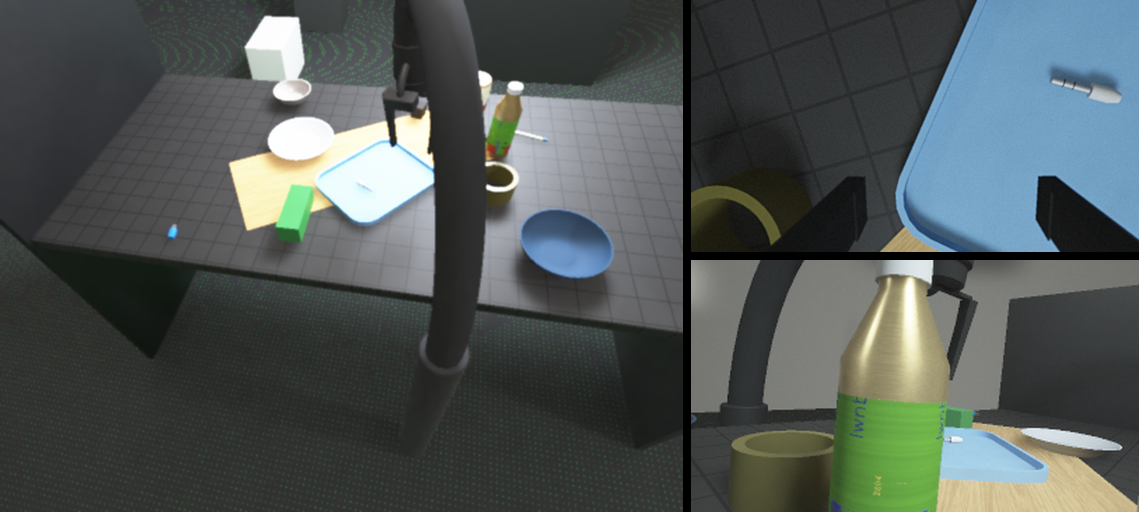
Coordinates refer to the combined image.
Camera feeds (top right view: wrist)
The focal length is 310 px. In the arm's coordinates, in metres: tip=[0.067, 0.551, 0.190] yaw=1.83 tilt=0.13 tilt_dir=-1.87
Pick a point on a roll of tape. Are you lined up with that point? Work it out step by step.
Roll of tape: at (711, 230)
Going straight down, the gripper lands at: (962, 143)
Error right in the image: about -0.217 m
Error up in the image: about -0.079 m
Image right, in the arm's axes = (cos(yaw), sin(yaw)) = (cos(1.83), sin(1.83)) = (-0.256, 0.967)
Image up, in the arm's axes = (-sin(yaw), cos(yaw)) = (-0.967, -0.256)
Move = error right * image right + error up * image up = -0.217 * (-0.256, 0.967) + (-0.079) * (-0.967, -0.256) = (0.132, -0.190) m
Target = tip + move = (0.067, 0.551) + (0.132, -0.190) = (0.199, 0.361) m
Distance to move = sqrt(0.132^2 + (-0.190)^2) = 0.231 m
Lined up (within 0.02 m)? 0.231 >= 0.02, so no
